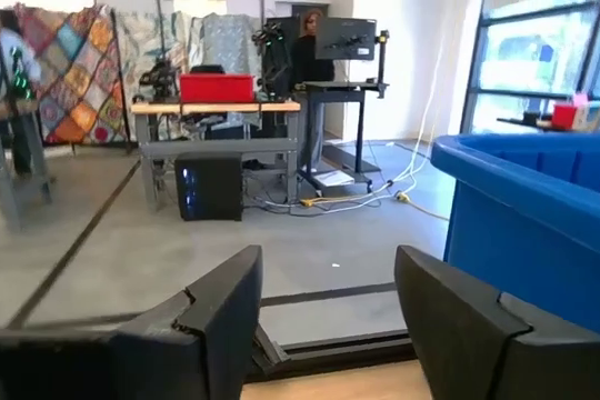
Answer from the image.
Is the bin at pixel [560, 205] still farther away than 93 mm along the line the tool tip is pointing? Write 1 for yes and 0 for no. 0
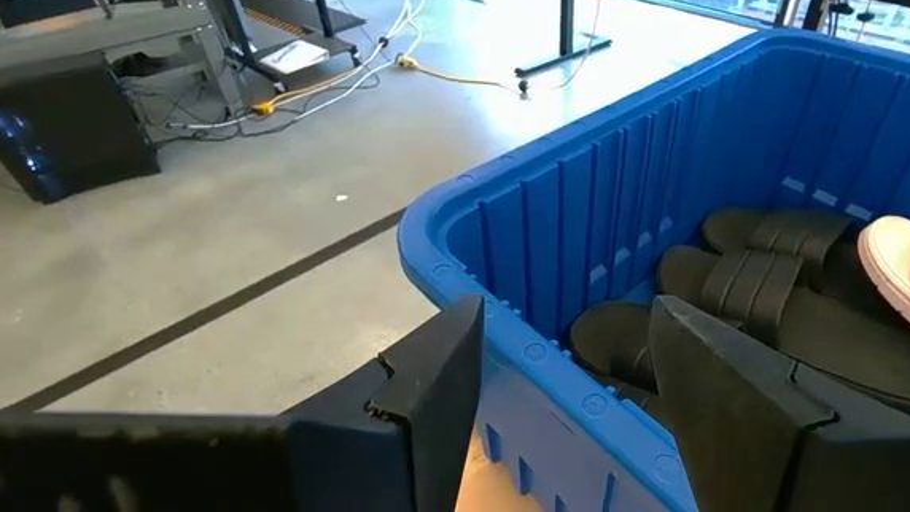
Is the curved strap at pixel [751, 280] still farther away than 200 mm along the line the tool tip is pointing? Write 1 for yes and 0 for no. 1
